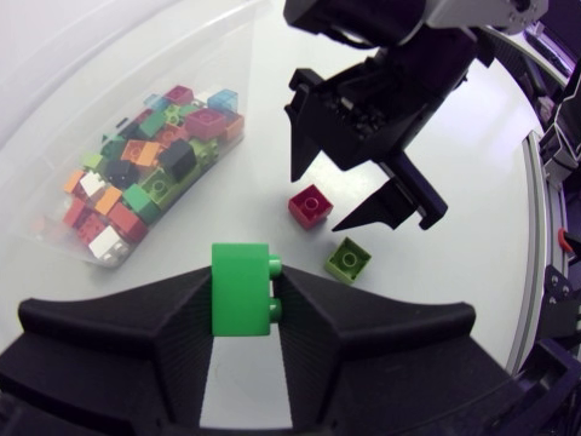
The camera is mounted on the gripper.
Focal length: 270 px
Between the green duplo brick @ (242, 279) and the point at (137, 11), the distance is 12.8 in.
The range from the camera to the point at (374, 173) is 12.3 in.
In camera coordinates, the point at (309, 107) has a depth of 5.8 in.
The point at (105, 27) lies at roughly 7.7 in from the camera.
Comparing the green duplo brick @ (242, 279) with the point at (121, 250), the object at greater depth is the point at (121, 250).
From the viewpoint of this photo, the point at (137, 11) is 8.4 in away.
The straight-line distance between the point at (309, 107) and the point at (177, 74) is 3.6 in.
